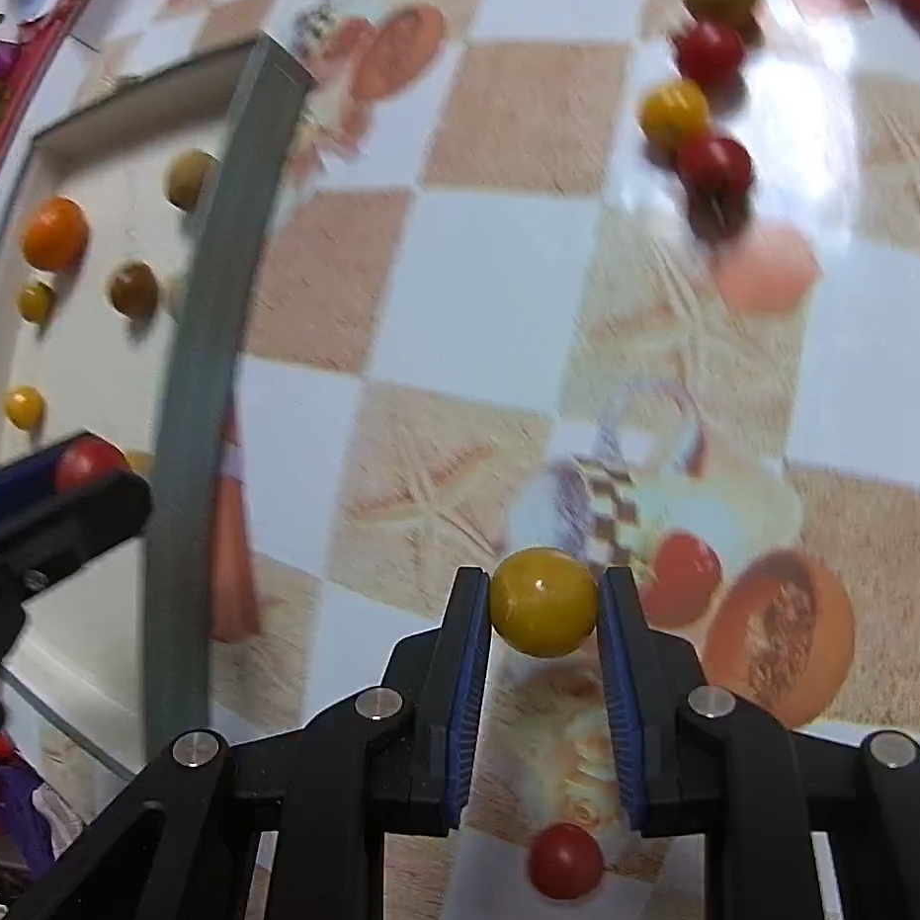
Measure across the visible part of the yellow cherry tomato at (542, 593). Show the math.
Real size ≈ 2.2 cm
Edge pixels: (542, 547), (542, 659)
Size in the image = 659 − 547 = 112 px
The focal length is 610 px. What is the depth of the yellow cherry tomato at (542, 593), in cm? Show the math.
Distance from the camera = focal length × real size ÷ size in the image = 610 × 2.2 ÷ 112 = 12.0 cm
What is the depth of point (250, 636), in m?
0.190
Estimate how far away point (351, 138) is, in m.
0.200
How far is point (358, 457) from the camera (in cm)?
18.3
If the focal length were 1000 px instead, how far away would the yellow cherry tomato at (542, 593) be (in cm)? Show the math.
Distance from the camera = focal length × real size ÷ size in the image = 1000 × 2.2 ÷ 112 = 19.6 cm
